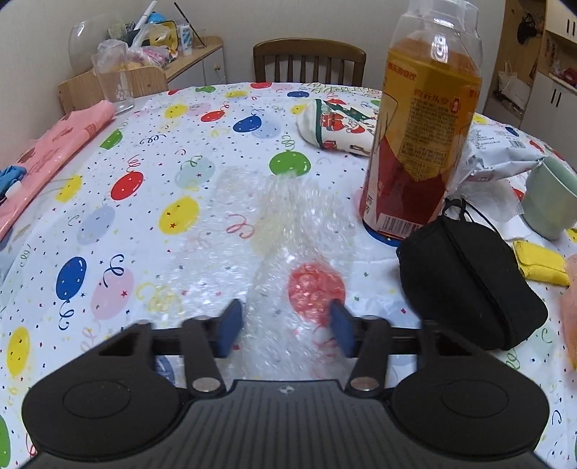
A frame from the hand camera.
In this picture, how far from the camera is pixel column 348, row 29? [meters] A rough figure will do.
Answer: 0.81 meters
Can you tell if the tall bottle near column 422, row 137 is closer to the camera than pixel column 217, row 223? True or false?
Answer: True
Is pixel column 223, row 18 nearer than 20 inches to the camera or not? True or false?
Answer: False
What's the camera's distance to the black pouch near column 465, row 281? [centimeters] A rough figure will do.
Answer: 15 centimeters
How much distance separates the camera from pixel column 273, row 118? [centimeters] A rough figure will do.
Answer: 35 centimeters
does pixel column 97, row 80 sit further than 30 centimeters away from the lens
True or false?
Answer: True
